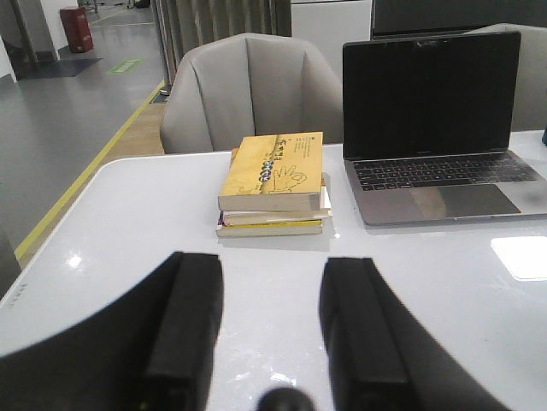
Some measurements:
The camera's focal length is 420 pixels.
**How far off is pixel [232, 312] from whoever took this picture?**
around 48.3cm

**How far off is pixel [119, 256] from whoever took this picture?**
around 58.9cm

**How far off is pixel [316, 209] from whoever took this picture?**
around 58.2cm

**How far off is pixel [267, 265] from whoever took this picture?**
around 54.9cm

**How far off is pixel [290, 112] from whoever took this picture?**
around 109.9cm

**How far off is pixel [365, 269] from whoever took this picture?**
around 10.5cm

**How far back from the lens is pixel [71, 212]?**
around 69.9cm

